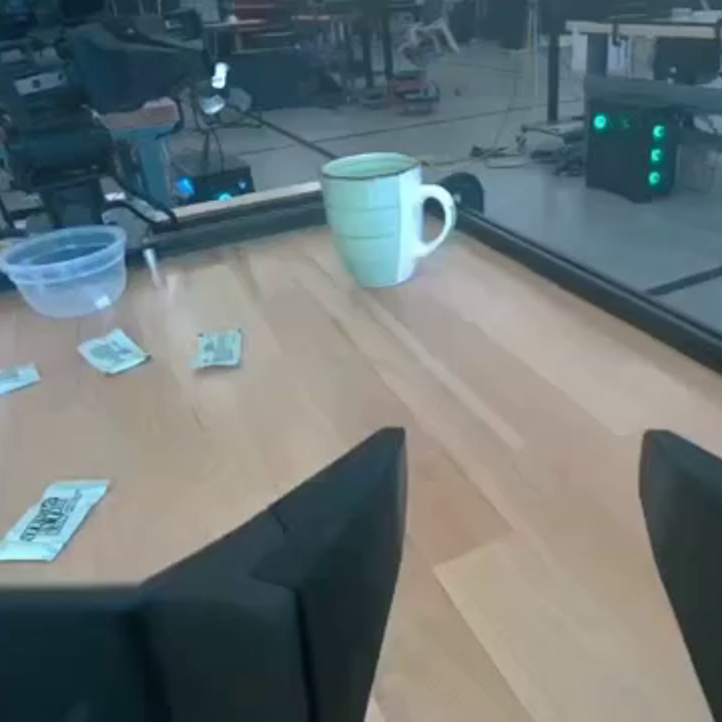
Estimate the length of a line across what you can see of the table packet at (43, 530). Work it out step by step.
Actual size: about 5.8 cm
Edge pixels: (17, 560), (90, 479)
Size in pixels = sqrt((90 - 17)^2 + (560 - 479)^2) = 109 px
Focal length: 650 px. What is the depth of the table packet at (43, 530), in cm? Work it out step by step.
Distance from the camera = focal length * actual size / size in pixels = 650 * 5.8 / 109 = 34.6 cm
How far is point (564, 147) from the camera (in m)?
3.86
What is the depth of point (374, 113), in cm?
424.6
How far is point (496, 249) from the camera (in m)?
0.69
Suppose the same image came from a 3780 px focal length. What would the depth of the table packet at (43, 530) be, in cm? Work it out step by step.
Distance from the camera = focal length * actual size / size in pixels = 3780 * 5.8 / 109 = 201.1 cm
